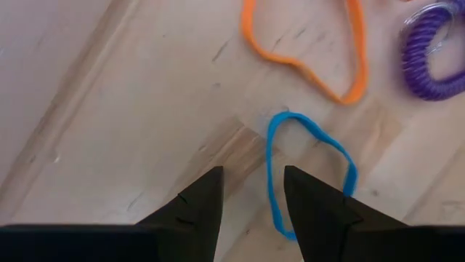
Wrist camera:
Please report the distance between the fingertips and the purple coil at (431,89). A rough figure will do.
10 centimeters away.
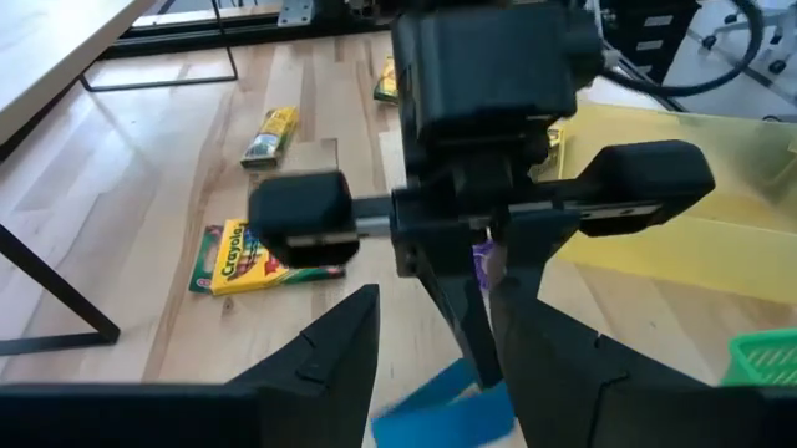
Please report the distance between the fingertips and the green basket at (765,344). A rough figure will do.
20 centimeters away.
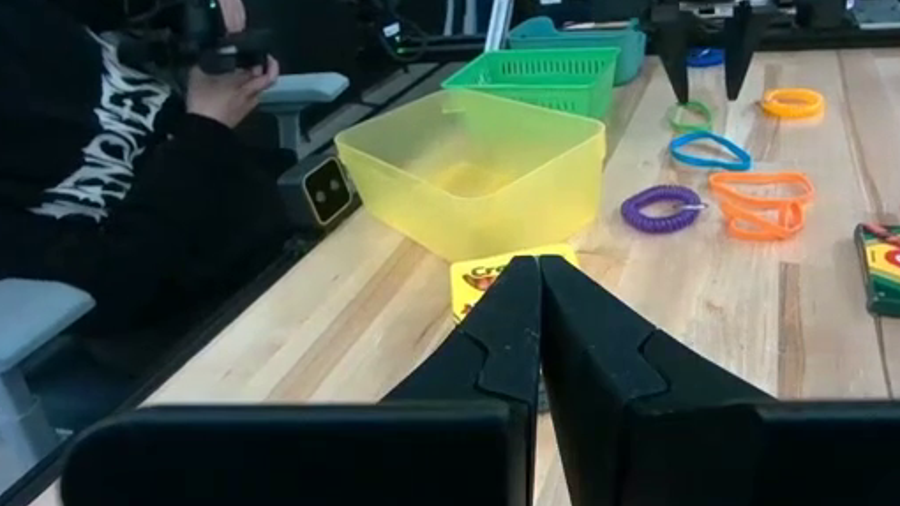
Please report the distance between the fingertips and the yellow bin at (473,166). A rough figure will do.
40 centimeters away.
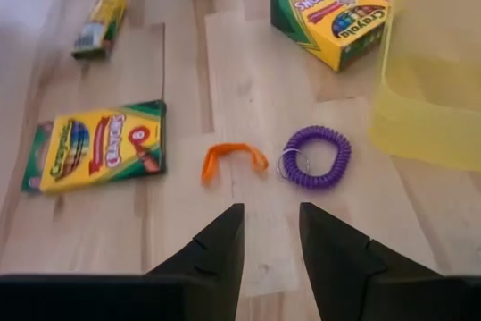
Please report the distance between the fingertips and the yellow-and-green crayon box at (335,26). A rough figure will do.
21 centimeters away.
